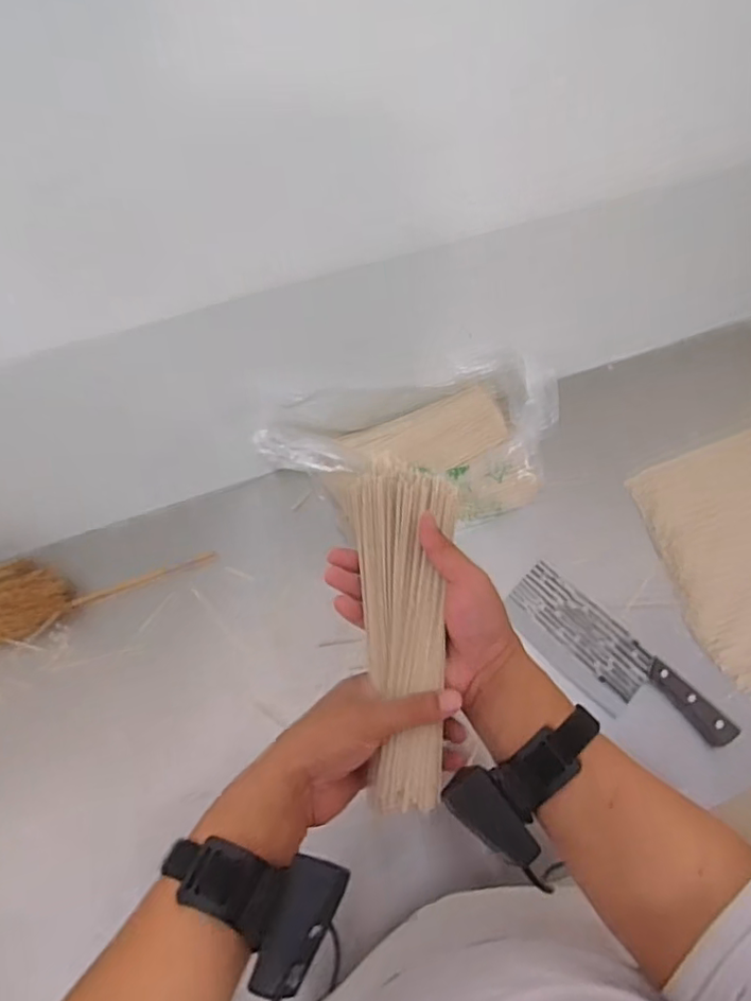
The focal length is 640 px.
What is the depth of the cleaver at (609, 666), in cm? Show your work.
Opposite edges: (521, 577), (722, 747)
Real size ≈ 31.7 cm
Size in pixels = √((722 - 521)² + (747 - 577)²) = 263 px
Distance from the camera = focal length × real size / size in pixels = 640 × 31.7 / 263 = 77.1 cm
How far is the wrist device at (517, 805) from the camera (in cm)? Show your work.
Opposite edges: (598, 720), (491, 850)
Real size ≈ 11.5 cm
Size in pixels = √((598 - 491)² + (850 - 720)²) = 168 px
Distance from the camera = focal length × real size / size in pixels = 640 × 11.5 / 168 = 43.8 cm
